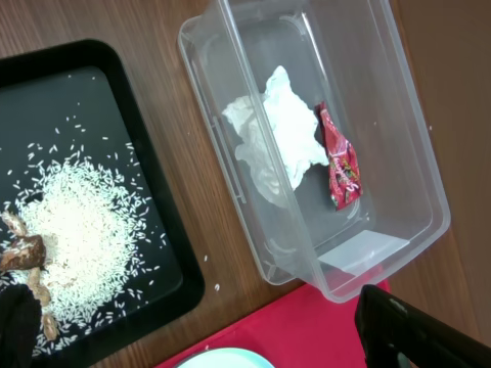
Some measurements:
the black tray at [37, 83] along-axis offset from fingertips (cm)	25
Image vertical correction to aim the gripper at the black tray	up
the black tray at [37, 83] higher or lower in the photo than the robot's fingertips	higher
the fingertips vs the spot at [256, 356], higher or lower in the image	higher
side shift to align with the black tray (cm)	15 left
